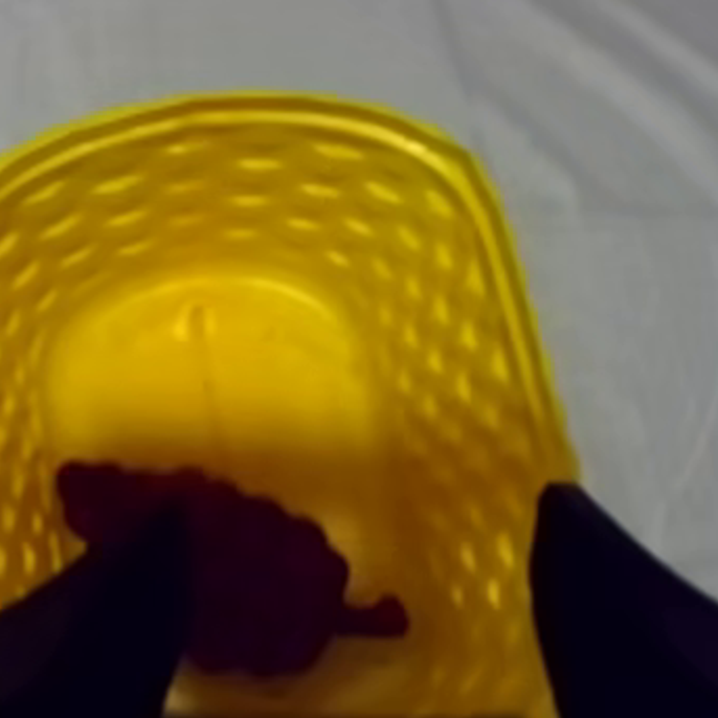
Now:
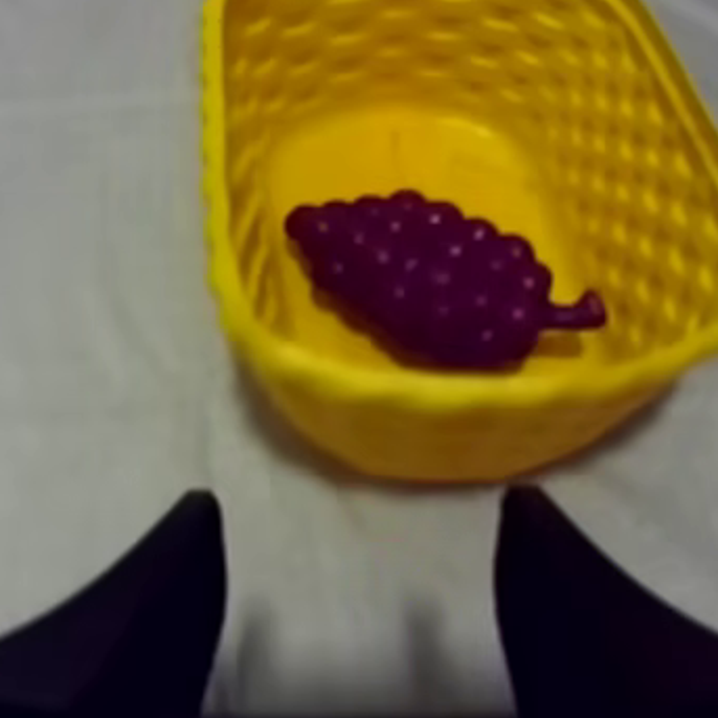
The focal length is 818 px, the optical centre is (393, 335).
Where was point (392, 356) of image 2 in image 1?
hidden
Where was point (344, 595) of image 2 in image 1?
out of view
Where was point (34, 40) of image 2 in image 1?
out of view
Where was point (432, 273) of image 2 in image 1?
[219, 576]
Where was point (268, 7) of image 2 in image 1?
[14, 221]
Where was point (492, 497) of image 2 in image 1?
out of view
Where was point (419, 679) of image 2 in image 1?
out of view
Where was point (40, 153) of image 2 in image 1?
out of view
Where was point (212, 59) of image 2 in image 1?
out of view
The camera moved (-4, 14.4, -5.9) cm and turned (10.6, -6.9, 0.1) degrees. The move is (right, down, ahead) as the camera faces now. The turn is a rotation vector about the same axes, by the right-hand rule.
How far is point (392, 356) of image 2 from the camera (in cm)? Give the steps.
In image 1: hidden, so can't triangulate
Depth ≈ 31.8 cm
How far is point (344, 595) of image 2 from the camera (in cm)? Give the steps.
In image 1: out of view, so can't triangulate
Depth ≈ 27.5 cm
